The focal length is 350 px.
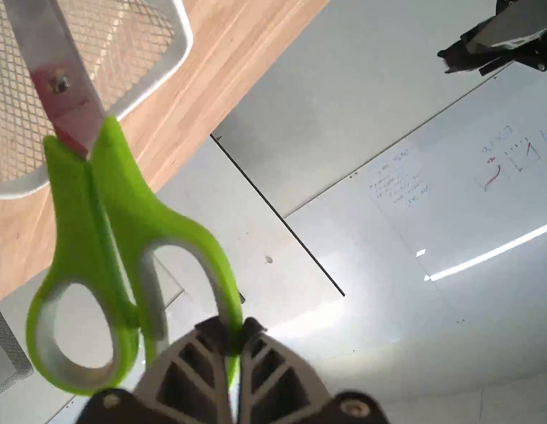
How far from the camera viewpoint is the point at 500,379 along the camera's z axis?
2295 millimetres

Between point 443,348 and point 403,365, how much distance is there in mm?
368

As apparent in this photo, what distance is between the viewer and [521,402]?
6.718 ft

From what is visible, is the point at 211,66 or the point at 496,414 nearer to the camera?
the point at 211,66

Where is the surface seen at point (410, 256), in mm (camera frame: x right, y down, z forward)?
(868, 270, 2212)

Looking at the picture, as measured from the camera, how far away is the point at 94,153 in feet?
0.303

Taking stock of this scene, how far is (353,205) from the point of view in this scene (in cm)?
222.7

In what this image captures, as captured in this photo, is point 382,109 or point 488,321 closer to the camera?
point 382,109

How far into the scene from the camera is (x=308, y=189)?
2.304 metres

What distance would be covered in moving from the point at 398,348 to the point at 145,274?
110.95 inches

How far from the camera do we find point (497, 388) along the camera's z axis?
2.287 meters

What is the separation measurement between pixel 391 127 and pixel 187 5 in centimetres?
179.5

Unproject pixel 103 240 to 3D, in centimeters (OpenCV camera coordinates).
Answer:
(-5.2, 0.8, 10.0)

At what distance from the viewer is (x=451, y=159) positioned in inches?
74.06

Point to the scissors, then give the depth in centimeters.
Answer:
(95, 246), 9.9 centimeters

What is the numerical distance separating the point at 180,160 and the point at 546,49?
780 mm

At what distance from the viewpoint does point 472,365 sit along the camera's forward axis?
2343 mm
